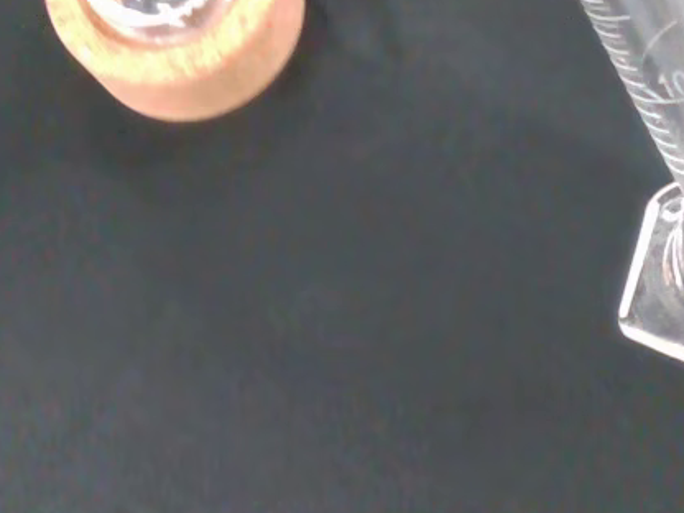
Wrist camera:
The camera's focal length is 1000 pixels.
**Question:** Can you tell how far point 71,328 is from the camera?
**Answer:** roughly 32.8 cm

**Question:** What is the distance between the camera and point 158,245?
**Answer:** roughly 32.9 cm

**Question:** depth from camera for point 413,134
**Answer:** roughly 32.3 cm

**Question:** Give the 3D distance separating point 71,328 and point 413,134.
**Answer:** roughly 12.8 cm

